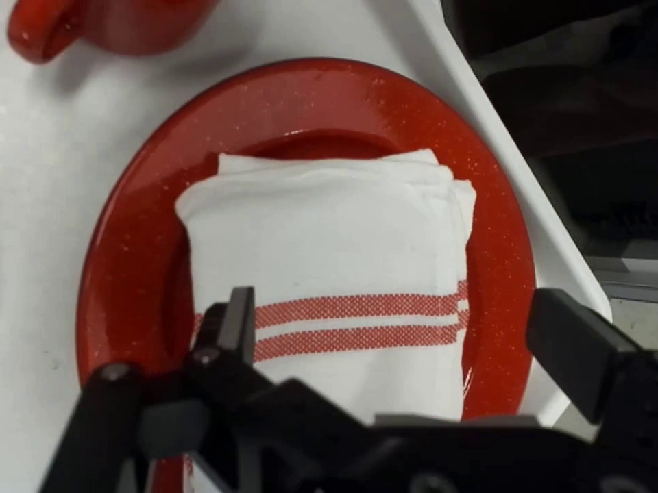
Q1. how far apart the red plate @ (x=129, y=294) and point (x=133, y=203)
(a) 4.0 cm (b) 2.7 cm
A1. a

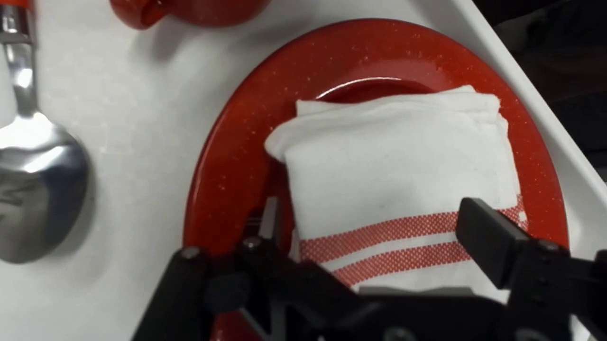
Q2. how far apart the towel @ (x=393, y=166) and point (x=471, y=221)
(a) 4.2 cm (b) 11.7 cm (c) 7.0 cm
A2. a

